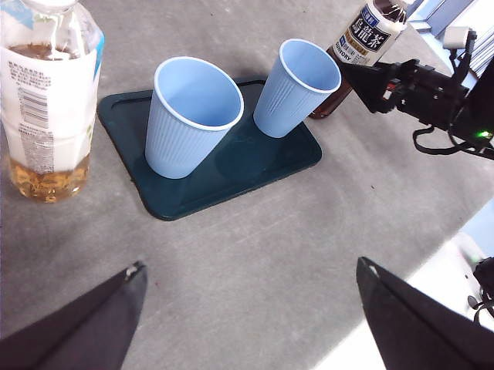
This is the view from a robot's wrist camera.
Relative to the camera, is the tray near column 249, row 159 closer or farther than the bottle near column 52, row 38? Farther.
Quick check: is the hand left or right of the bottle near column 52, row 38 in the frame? Right.
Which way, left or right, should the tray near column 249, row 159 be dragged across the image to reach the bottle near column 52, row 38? Left.
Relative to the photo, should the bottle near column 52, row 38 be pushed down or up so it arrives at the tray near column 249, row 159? Down.
